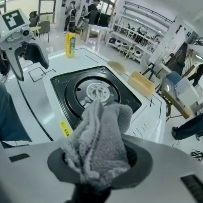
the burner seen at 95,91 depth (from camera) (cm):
21.9
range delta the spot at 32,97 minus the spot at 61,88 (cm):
4.0
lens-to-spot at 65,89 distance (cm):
19.2
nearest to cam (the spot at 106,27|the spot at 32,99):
spot at 32,99
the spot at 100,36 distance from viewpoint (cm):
211.2
